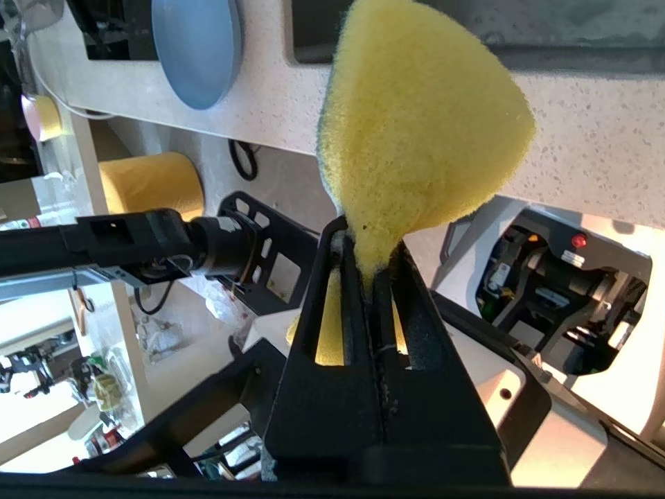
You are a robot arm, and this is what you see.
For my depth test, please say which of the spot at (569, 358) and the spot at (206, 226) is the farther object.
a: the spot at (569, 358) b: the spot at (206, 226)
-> a
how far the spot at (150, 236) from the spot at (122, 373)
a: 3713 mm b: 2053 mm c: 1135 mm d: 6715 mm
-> c
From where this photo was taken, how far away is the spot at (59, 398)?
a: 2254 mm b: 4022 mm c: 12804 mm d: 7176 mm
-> b
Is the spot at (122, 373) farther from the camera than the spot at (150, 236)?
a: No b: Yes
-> b
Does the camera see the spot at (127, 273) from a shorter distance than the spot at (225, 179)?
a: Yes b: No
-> a
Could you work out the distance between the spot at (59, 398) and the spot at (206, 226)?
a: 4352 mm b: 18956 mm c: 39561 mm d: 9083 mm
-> a
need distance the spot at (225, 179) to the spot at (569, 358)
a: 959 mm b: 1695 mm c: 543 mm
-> b
